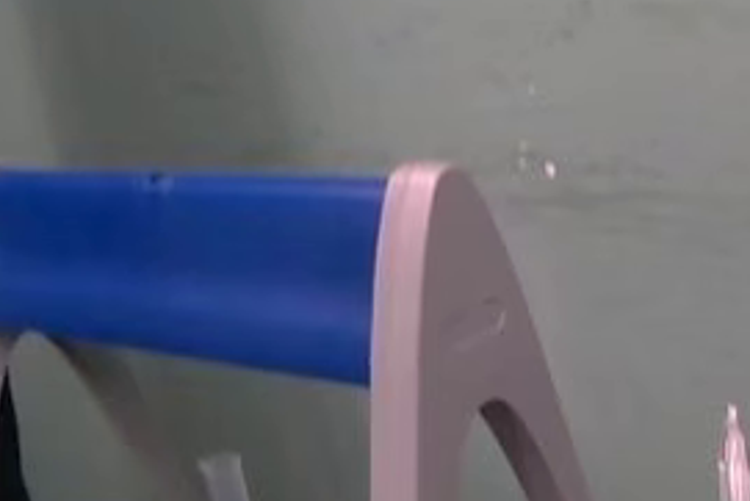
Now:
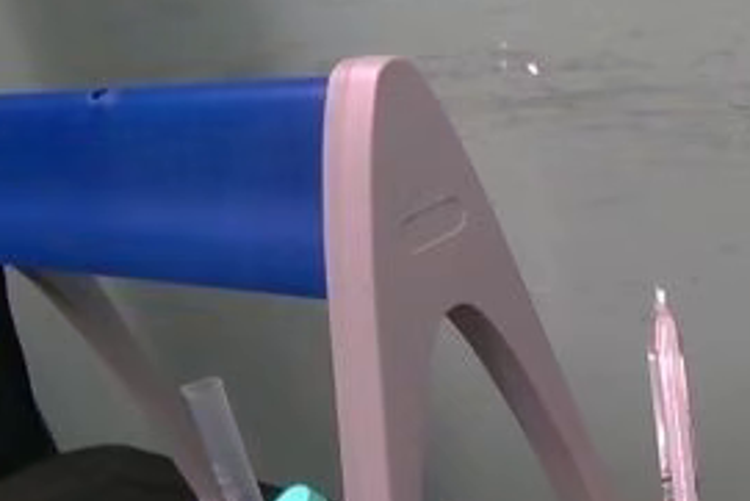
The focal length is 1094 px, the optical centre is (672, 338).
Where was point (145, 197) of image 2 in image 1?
[193, 279]
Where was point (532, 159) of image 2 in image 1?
[543, 255]
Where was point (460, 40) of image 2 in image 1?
[481, 138]
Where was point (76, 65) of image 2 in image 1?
[98, 137]
